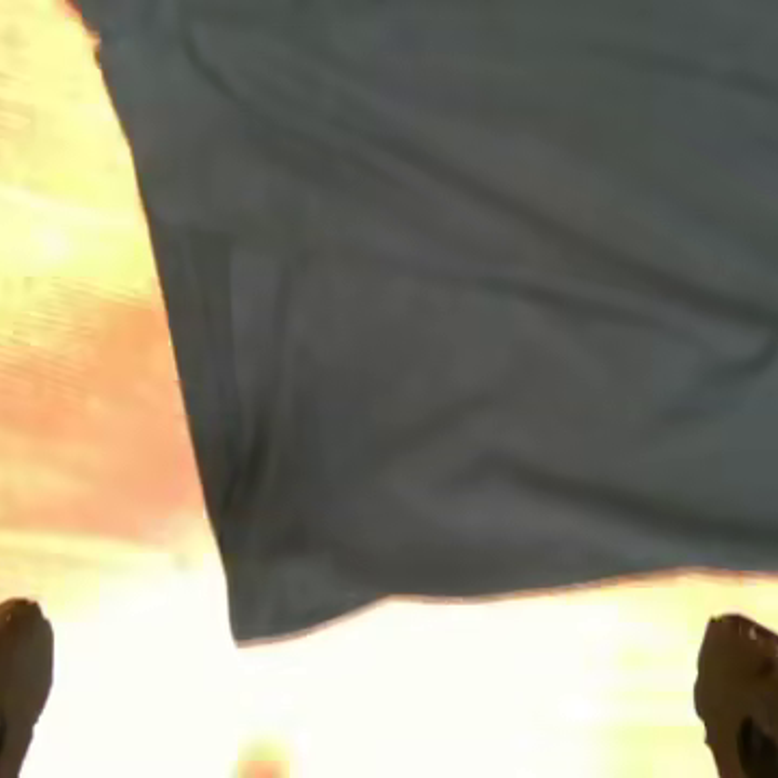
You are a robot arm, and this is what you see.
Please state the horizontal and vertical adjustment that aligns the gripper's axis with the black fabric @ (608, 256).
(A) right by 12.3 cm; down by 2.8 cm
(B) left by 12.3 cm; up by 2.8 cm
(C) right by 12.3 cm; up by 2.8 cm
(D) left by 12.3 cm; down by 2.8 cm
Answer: A
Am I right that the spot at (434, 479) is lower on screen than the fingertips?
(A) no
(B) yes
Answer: A
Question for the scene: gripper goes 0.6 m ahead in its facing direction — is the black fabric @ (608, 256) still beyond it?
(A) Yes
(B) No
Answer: B
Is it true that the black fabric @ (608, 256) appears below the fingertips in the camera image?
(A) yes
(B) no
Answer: B
